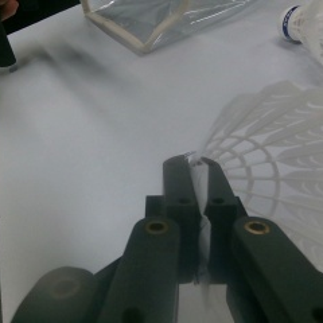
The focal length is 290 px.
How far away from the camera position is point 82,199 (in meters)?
0.184

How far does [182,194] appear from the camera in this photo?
0.275 feet

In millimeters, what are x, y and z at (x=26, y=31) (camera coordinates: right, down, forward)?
(-214, -205, 460)

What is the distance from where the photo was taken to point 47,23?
45.9 centimetres

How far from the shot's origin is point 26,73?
34.9 cm

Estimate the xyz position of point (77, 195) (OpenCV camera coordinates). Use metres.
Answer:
(-0.054, 0.022, 0.188)

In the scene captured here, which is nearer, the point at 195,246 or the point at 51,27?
the point at 195,246

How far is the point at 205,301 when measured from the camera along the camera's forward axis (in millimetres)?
97

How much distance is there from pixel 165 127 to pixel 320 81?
0.110 meters

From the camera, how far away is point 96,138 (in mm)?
225

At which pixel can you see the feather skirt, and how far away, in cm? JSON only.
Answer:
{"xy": [201, 167], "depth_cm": 10.3}

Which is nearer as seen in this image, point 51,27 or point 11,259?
point 11,259

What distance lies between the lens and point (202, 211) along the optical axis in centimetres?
8.0

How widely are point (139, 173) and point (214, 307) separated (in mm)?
105

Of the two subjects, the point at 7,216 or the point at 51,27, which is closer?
the point at 7,216

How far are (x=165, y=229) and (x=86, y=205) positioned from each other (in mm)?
121

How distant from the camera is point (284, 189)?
13.4cm

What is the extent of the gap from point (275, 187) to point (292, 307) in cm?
9.6
